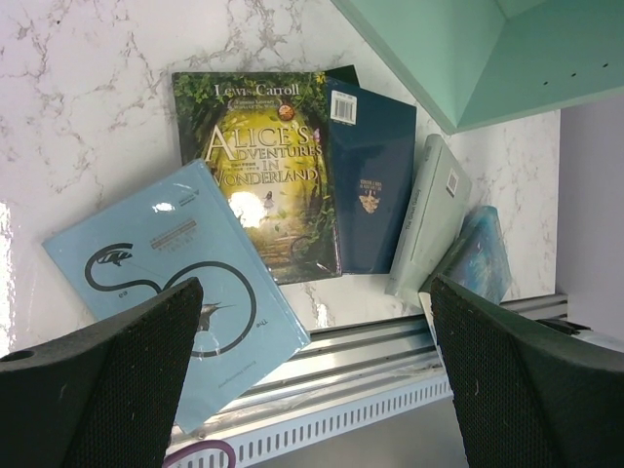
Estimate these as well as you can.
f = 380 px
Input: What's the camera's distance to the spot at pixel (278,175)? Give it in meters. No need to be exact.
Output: 0.39 m.
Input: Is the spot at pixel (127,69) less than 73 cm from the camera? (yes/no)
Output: Yes.
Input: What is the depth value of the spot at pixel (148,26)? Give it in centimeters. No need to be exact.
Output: 35 cm.
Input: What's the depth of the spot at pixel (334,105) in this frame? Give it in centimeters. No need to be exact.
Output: 42 cm.
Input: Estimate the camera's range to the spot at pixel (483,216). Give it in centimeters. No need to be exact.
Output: 59 cm.
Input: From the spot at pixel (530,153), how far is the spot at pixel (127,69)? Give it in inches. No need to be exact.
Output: 27 in.
